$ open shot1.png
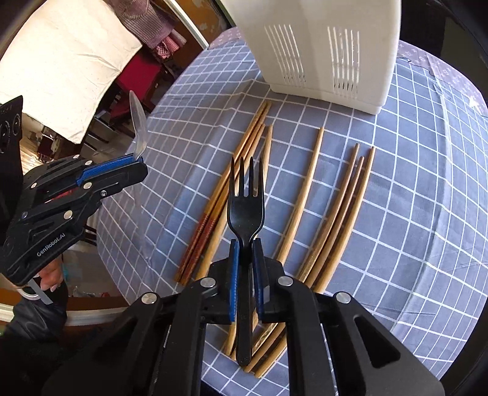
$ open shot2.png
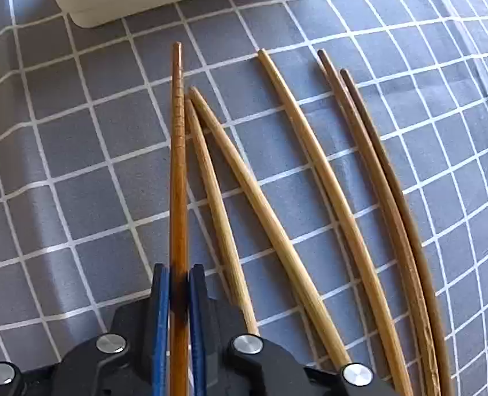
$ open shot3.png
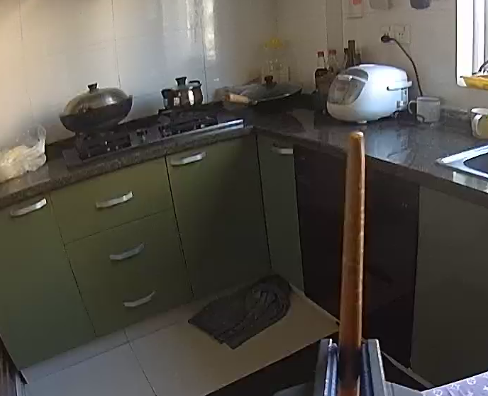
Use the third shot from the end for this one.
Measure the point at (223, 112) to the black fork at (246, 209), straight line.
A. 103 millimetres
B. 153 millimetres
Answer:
B
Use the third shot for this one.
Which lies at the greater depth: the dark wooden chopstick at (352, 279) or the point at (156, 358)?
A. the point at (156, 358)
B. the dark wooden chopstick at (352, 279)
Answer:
A
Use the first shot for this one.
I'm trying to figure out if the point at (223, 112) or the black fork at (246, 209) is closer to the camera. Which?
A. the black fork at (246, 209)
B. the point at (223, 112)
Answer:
A
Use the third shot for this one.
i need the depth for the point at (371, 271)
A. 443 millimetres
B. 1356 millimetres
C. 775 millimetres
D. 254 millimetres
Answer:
B
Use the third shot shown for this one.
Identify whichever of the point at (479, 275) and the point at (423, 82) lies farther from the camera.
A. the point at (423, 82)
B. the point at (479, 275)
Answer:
A
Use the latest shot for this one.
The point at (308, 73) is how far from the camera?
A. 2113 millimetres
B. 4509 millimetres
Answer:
A
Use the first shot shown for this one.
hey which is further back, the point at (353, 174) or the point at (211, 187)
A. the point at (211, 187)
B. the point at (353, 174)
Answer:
A
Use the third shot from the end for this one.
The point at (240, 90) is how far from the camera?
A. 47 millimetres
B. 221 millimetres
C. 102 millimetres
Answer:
B
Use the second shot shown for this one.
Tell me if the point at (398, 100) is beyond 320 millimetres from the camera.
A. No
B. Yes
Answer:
A
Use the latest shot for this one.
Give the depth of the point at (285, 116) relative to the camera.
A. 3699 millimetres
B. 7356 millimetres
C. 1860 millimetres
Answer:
C
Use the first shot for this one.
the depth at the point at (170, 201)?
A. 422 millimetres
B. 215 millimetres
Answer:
B
